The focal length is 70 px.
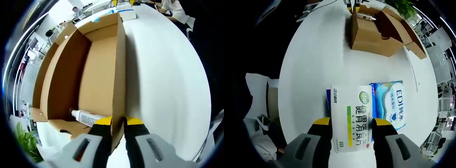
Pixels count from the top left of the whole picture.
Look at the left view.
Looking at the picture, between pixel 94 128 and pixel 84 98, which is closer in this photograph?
pixel 94 128

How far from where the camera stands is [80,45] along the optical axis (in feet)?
0.692

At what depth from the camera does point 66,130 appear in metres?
0.090

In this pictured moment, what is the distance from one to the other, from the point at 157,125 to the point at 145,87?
0.091 metres

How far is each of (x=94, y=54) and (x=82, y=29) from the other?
4.44 inches

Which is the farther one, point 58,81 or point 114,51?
point 114,51

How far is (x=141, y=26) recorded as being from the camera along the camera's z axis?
0.727 ft

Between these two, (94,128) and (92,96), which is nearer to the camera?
(94,128)

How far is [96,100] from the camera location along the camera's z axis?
177mm

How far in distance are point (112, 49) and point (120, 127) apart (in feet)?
0.687

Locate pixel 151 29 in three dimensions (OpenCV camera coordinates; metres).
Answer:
(0.137, -0.215, 0.204)

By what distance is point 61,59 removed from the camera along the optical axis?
5.90 inches

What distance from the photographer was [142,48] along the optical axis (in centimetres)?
18.8

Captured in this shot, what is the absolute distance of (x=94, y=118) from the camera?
13.7 centimetres

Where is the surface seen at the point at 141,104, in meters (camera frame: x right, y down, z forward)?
(0.053, 0.042, 0.149)

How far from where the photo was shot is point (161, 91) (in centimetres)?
14.4

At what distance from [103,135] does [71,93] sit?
172 mm
